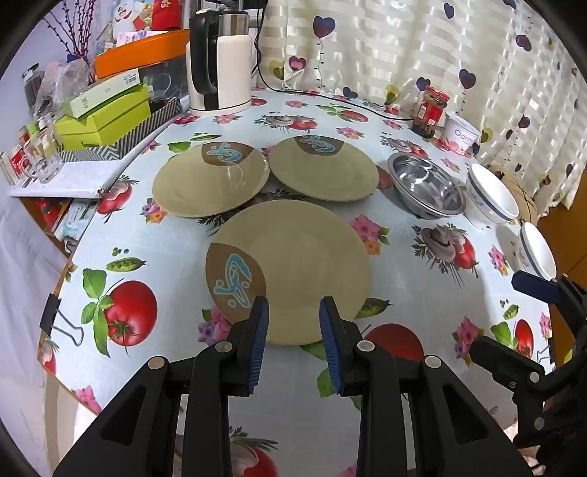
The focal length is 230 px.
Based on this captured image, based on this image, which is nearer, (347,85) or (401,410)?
(401,410)

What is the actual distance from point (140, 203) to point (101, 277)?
111 mm

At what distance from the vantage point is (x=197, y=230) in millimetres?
228

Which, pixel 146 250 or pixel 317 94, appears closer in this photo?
pixel 146 250

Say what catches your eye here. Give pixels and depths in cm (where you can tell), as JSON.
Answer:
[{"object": "striped curtain", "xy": [422, 55]}, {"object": "white kettle", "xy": [220, 62], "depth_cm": 30.6}]

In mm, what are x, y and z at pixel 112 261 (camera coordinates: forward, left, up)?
(194, 201, -17)

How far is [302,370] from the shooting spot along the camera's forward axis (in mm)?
159

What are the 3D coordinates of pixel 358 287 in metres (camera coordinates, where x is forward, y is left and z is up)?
(0.193, -0.060, -0.036)

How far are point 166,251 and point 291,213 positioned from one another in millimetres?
139

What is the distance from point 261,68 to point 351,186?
0.47 m

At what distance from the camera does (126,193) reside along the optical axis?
0.25 m

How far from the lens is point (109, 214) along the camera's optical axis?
0.23m

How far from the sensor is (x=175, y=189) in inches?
9.59

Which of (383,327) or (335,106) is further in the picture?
(335,106)

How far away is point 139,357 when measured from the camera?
0.15m

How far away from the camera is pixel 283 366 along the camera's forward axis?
0.526ft

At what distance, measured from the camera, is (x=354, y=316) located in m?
0.18

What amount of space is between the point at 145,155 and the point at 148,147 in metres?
0.03
